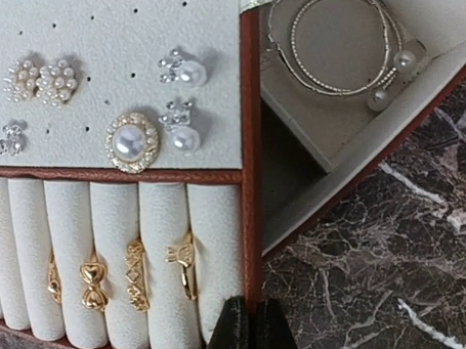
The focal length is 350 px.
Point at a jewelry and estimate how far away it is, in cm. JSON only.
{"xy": [131, 137], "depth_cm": 8.8}
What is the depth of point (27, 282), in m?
0.09
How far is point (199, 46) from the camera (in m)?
0.09
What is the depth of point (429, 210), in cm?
17.0
